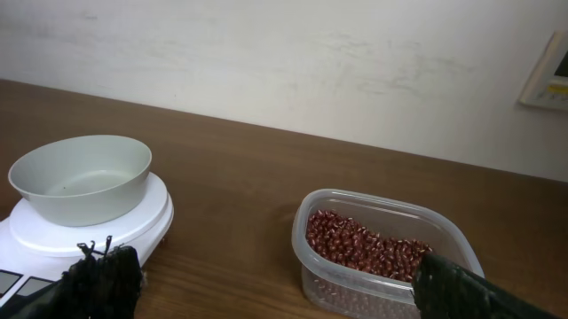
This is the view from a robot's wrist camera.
Would you say the bowl at (x=80, y=176) is left or right of the gripper?
Answer: With the gripper as reference, the bowl at (x=80, y=176) sits to the left.
Would you say the scale at (x=40, y=252) is left or right of the gripper?
Answer: With the gripper as reference, the scale at (x=40, y=252) sits to the left.
Along the approach axis only, how far from the fingertips to the scale at (x=40, y=252)? No need to be exact.
Answer: In the gripper's forward direction, the gap from the tips to the scale at (x=40, y=252) measures 121 millimetres.
Teleop check — nudging the hand 540 millimetres forward, would it still be short of the bowl at (x=80, y=176)?
Answer: No.
